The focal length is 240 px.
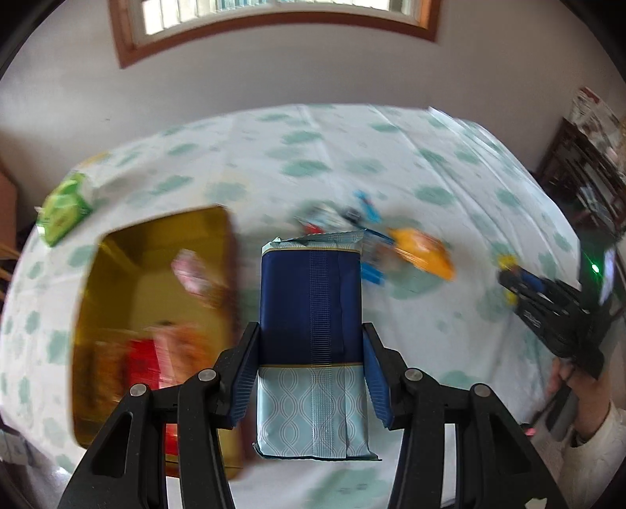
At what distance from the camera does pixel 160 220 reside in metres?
0.22

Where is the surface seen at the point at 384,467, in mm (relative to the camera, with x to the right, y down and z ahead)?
(59, 172, 134)

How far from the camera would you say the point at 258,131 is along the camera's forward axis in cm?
41.4

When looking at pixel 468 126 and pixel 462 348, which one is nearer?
pixel 462 348

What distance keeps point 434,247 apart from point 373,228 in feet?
0.26

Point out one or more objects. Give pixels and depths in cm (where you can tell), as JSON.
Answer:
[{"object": "green packet", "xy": [62, 209]}, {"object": "open gold toffee tin", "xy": [127, 251], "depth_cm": 24.0}]

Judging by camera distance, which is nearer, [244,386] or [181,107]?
[244,386]

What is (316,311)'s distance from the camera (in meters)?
0.11

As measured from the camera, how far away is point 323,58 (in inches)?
33.64

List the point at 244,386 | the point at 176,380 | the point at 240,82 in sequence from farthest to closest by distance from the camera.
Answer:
1. the point at 240,82
2. the point at 176,380
3. the point at 244,386

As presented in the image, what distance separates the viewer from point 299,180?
12.74 inches

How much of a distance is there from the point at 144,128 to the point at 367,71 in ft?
3.87

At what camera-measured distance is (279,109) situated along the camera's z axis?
48.2 cm

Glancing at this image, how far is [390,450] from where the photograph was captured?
0.14 m

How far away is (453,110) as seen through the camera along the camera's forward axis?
3.559 ft

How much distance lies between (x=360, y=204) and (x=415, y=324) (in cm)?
13.7

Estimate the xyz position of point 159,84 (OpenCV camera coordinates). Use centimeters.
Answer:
(-73.5, -83.9, 78.0)

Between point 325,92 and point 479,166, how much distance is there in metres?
0.91
